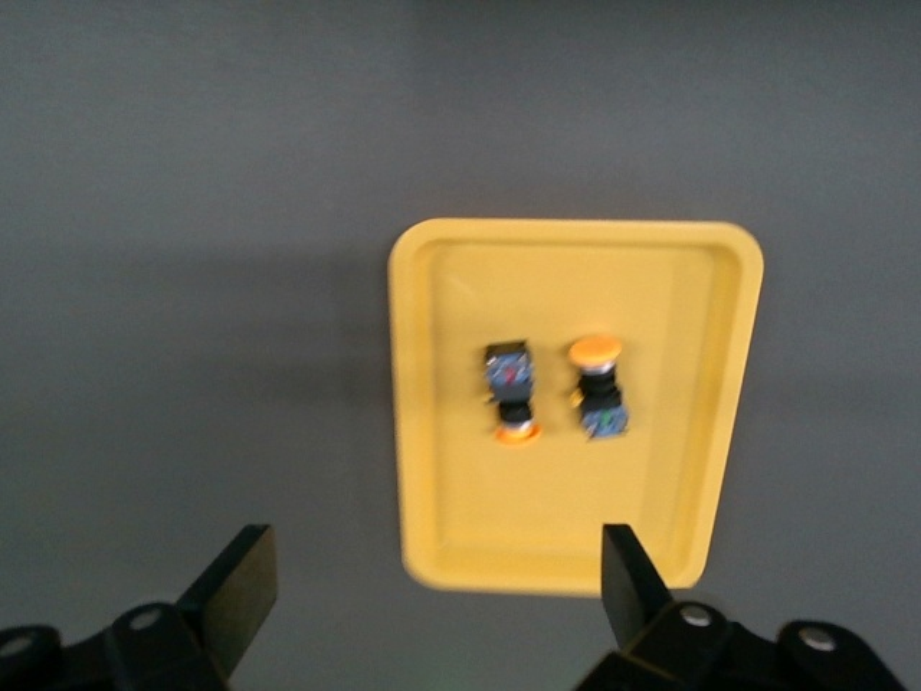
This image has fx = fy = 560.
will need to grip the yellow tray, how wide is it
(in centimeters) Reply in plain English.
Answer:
Just about 27 cm.
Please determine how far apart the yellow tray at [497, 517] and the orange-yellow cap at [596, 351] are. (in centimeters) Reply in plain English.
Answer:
The distance is about 19 cm.
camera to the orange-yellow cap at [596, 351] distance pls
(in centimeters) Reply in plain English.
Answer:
It's roughly 43 cm from the lens.
